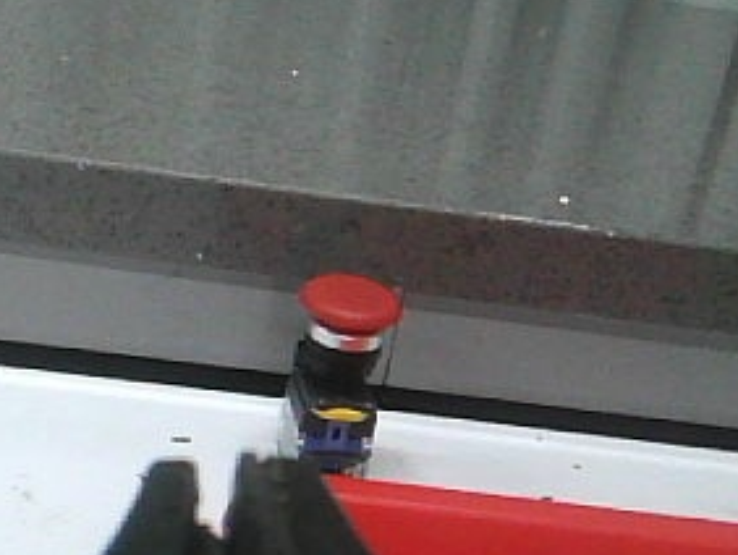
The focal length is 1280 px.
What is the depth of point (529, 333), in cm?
55.2
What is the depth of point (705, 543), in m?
0.435
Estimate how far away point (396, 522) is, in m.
0.430
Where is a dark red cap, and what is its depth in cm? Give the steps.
Location: (344, 302)
Edges: (298, 296), (402, 313)
Size in the image = √((402 − 298)² + (313 − 296)²) = 105 px
Real size ≈ 3.9 cm
Depth = focal length × real size / size in the image = 1280 × 3.9 / 105 = 47.5 cm
